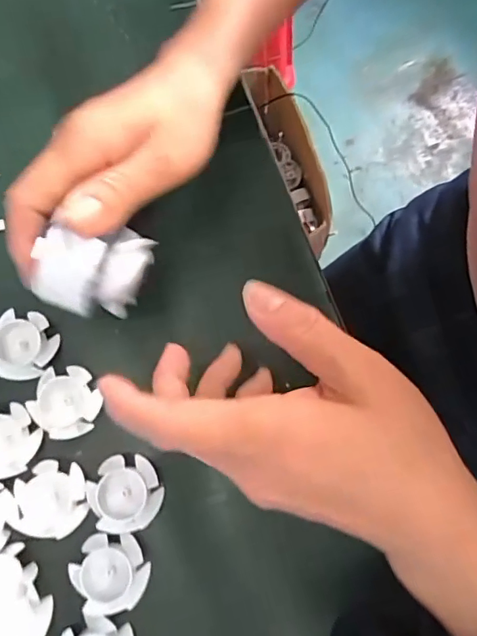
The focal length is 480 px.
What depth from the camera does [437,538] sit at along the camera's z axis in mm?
181

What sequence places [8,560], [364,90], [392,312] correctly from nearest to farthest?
[8,560], [392,312], [364,90]

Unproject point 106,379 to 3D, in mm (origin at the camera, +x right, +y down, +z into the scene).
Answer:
(-55, 26, 201)

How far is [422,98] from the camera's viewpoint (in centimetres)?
114.2

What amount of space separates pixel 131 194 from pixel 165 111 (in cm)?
4.5

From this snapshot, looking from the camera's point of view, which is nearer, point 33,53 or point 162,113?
point 162,113

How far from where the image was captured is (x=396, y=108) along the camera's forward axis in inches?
44.66

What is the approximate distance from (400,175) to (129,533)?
1045 millimetres

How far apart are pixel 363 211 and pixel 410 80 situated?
1.140 feet

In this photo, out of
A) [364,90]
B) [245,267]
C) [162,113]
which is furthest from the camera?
[364,90]

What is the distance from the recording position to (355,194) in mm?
1099

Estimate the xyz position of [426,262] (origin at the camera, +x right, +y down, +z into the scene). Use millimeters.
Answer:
(181, -54, 469)

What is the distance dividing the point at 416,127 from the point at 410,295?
2.707 feet

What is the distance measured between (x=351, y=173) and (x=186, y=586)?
0.965m

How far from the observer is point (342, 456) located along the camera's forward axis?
171 mm

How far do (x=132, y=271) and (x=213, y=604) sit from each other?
24.5 centimetres

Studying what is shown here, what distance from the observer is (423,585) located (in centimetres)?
18.9

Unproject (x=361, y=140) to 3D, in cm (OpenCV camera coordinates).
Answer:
(28.2, -40.7, 111.5)

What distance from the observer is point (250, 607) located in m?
0.333

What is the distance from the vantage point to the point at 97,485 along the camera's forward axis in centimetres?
26.9

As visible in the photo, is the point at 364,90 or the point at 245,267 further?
the point at 364,90

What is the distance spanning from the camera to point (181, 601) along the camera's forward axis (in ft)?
1.092

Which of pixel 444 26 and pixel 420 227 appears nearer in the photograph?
pixel 420 227
